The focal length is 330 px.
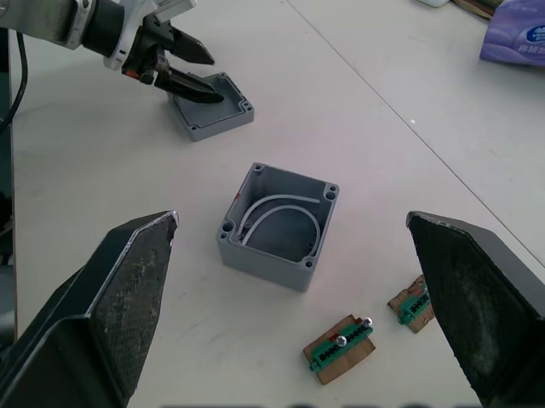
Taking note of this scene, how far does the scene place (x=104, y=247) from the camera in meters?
0.072

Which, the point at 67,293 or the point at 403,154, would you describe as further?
the point at 403,154

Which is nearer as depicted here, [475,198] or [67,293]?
[67,293]

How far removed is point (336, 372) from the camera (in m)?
0.220

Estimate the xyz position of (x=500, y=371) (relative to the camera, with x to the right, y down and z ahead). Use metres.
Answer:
(0.045, 0.034, 0.064)

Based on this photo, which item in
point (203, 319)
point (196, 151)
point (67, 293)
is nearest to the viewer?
point (67, 293)

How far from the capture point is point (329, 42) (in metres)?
0.475

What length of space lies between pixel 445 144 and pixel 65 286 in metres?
0.387

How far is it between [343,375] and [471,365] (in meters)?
0.177

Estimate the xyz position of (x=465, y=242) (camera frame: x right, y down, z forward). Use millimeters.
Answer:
(44, 10, 74)

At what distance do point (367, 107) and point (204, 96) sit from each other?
19.0cm

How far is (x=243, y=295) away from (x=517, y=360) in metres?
0.216

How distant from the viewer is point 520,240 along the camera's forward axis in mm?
292

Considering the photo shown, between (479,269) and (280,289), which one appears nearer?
(479,269)

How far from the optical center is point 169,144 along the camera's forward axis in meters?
0.353

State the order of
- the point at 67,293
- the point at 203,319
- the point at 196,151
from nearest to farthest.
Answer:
the point at 67,293, the point at 203,319, the point at 196,151

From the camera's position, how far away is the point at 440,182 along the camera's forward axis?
33.1 centimetres

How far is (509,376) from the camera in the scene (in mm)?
62

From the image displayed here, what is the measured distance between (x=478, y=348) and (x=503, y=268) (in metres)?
0.019

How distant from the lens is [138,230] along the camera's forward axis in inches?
3.04

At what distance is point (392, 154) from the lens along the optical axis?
0.351 meters

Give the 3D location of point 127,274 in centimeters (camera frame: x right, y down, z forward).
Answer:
(-3.0, 1.6, 7.0)

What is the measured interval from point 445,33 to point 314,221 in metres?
0.420
